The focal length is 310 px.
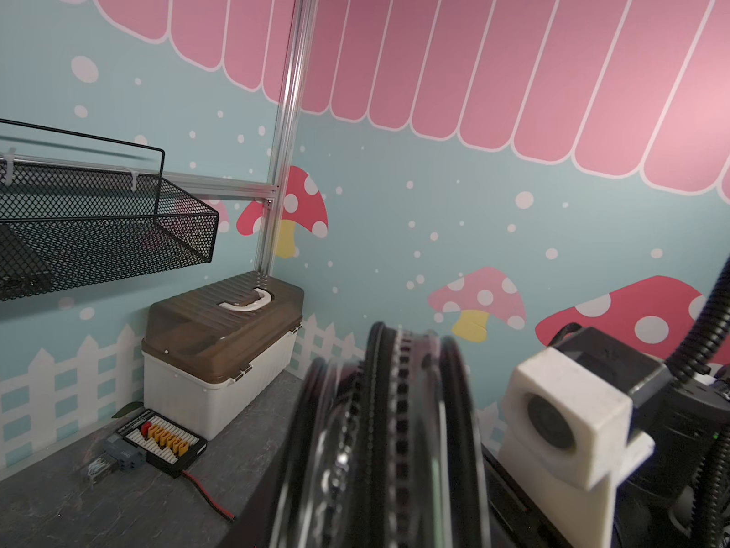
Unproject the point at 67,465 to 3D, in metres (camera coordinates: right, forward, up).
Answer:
(-0.470, 0.485, -0.282)

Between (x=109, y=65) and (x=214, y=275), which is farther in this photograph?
(x=214, y=275)

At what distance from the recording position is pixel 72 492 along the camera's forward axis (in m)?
0.456

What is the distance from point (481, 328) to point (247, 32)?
2.493ft

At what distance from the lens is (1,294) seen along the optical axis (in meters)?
0.288

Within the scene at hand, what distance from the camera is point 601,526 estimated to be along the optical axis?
0.378 ft

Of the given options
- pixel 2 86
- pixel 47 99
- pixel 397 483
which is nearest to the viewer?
pixel 397 483

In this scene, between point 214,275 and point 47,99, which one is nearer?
point 47,99

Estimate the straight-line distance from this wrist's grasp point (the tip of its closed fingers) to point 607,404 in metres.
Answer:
0.076

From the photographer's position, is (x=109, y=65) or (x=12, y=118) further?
(x=109, y=65)

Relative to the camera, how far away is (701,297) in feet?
1.694

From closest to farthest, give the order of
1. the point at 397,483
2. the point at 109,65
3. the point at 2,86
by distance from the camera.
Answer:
the point at 397,483 → the point at 2,86 → the point at 109,65

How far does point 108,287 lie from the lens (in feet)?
1.760

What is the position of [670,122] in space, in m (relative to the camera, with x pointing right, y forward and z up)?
(0.495, 0.495, 0.230)

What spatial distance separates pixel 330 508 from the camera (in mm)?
63

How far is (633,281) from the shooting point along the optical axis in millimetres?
547

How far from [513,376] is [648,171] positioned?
2.008 feet

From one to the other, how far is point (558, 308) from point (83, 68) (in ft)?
2.809

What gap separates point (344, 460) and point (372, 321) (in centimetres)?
70.6

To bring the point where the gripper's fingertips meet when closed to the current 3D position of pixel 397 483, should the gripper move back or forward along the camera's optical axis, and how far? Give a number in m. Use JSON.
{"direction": "back", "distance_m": 0.036}

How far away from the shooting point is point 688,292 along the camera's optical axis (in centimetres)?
52.1

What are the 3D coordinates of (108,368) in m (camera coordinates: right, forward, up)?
(-0.487, 0.581, -0.167)

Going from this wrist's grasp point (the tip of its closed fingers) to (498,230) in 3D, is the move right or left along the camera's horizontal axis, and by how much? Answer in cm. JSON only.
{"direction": "right", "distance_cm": 27.0}

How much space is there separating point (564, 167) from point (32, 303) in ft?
2.931

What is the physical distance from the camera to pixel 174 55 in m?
0.512

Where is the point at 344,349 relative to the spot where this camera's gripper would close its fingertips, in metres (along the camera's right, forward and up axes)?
(-0.053, 0.716, -0.137)

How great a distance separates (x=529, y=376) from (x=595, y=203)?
58.4 centimetres
